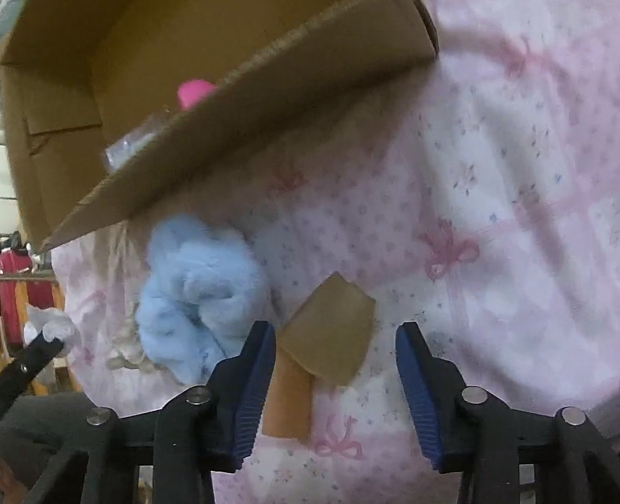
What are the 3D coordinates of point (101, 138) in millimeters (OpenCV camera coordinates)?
(-200, -105, 268)

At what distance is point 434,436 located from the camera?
0.069m

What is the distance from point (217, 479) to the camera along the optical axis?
0.177 meters

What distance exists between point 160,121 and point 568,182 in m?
0.255

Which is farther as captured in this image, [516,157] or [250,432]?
[516,157]

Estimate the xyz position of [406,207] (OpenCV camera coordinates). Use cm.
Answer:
(3.9, -1.8, 13.6)

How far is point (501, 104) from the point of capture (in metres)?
0.109

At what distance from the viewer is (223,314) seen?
13.4cm

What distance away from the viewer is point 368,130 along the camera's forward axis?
5.85 inches

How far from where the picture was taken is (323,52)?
0.090 metres

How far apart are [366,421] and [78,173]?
0.949 feet

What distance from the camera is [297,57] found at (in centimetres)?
8.7

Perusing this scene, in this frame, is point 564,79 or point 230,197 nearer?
point 564,79

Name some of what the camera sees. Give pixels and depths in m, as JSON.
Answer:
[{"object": "tan sock", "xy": [331, 337], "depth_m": 0.139}]

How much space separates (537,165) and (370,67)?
0.252ft

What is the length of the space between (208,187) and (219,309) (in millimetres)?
102

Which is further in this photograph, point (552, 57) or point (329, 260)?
point (329, 260)

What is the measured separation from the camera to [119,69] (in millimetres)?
239
